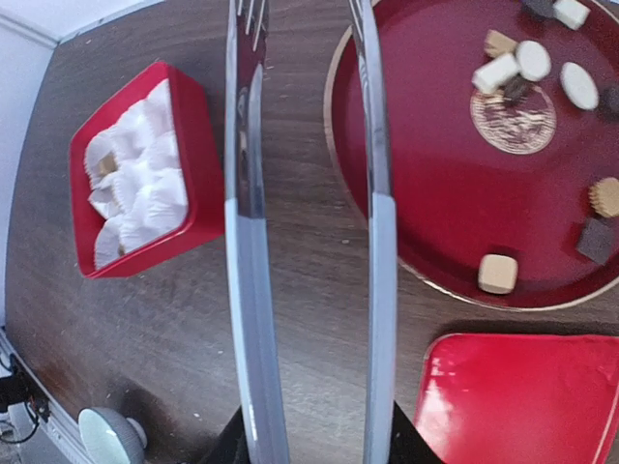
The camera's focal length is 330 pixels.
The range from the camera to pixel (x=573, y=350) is 18.9 cm.
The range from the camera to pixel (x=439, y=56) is 24.1 cm.
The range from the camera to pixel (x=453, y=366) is 22.2 cm.
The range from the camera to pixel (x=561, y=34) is 20.0 cm.
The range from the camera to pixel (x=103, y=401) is 36.0 cm.
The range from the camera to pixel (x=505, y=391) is 20.7 cm.
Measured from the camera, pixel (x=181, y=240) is 26.8 cm away.
